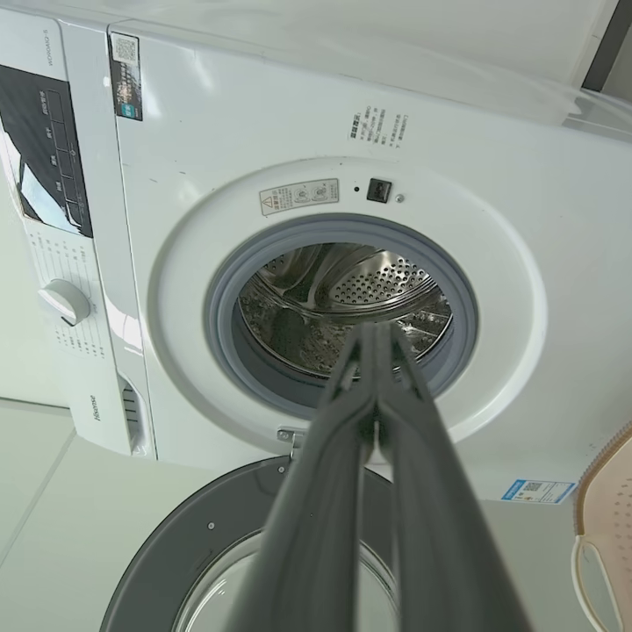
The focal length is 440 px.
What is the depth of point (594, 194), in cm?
42.0
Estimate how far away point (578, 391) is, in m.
0.593
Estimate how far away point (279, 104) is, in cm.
36.6
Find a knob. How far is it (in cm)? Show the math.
Position in the image: (67, 301)
Edge pixels: (50, 282), (82, 318)
Apparent size = √((82 − 50)² + (318 − 282)²) = 48 px
Actual size ≈ 5.1 cm
Depth = focal length × actual size / apparent size = 440 × 5.1 / 48 = 46.8 cm
